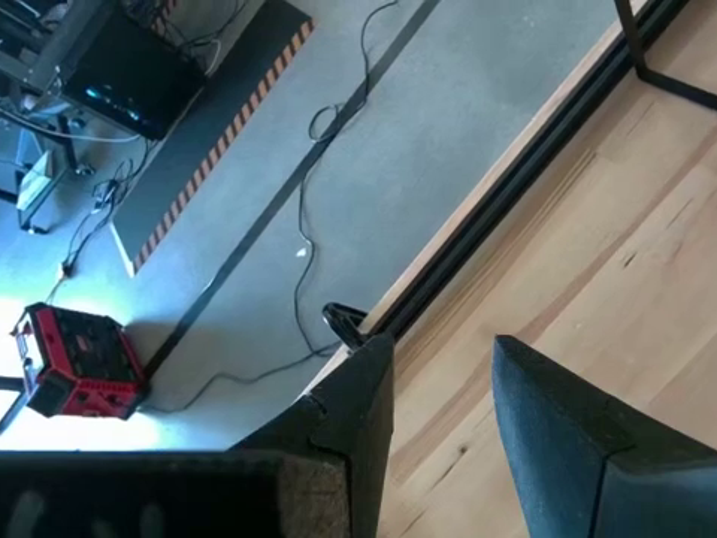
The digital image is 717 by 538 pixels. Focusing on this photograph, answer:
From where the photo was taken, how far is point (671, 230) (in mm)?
338

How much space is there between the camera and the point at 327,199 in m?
1.83

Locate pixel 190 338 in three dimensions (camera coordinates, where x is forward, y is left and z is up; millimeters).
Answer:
(2096, 697, -292)

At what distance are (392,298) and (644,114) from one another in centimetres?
26.7

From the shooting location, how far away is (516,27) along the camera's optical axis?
1538 mm

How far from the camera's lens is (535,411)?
0.251ft

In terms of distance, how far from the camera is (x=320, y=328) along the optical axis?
167.6cm

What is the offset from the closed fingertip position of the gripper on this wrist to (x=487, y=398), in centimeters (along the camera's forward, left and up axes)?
(27.9, -8.5, -8.6)

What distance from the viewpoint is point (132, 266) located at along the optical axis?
2538mm

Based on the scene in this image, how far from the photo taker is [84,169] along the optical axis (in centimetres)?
319.3

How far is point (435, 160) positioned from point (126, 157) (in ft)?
6.82

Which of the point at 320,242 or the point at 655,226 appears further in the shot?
the point at 320,242

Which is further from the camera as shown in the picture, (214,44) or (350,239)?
(214,44)

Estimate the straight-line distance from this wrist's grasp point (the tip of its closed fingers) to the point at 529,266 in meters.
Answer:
0.32

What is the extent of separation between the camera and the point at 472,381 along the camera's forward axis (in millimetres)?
399

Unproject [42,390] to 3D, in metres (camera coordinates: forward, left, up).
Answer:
(1.853, 1.139, -0.442)

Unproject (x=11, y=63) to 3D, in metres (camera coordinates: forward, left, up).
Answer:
(2.374, 1.586, 0.944)

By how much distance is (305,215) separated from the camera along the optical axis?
1882 millimetres

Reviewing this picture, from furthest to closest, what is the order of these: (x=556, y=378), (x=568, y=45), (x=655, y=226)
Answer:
(x=568, y=45), (x=655, y=226), (x=556, y=378)

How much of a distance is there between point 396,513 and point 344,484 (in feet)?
1.31

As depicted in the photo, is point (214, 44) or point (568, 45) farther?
point (214, 44)

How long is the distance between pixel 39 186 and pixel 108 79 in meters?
1.21

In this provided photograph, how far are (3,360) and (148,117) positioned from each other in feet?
5.81

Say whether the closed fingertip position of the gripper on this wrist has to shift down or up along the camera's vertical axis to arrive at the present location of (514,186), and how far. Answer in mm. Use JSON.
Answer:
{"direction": "up", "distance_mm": 92}

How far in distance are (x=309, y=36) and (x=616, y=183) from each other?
212.3 cm

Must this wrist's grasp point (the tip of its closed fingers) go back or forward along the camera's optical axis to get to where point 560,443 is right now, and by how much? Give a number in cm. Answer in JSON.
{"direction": "back", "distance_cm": 4.0}

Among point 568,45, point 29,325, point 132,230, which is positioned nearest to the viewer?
point 568,45
